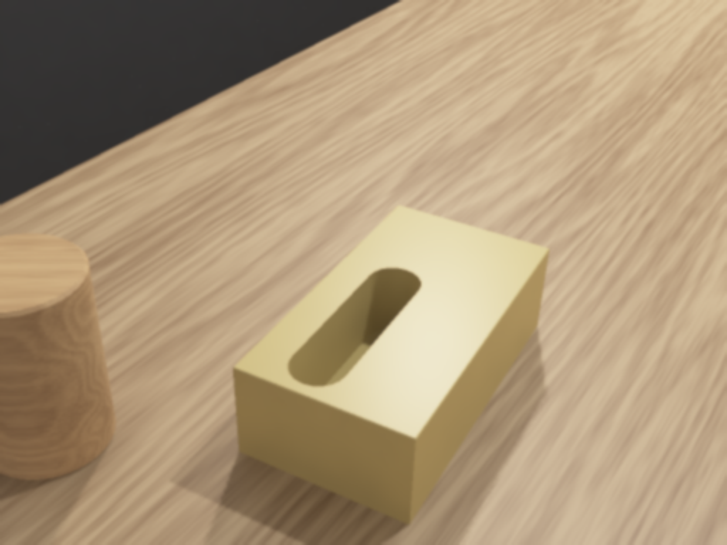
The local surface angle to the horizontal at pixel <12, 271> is 0 deg.
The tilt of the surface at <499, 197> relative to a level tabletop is 0 deg.
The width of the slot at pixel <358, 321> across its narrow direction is 26 mm.
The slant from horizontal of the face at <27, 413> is 90 deg.
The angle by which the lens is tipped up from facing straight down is 55 deg.
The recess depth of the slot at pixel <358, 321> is 38 mm.
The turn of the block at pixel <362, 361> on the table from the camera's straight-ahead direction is 28 deg.
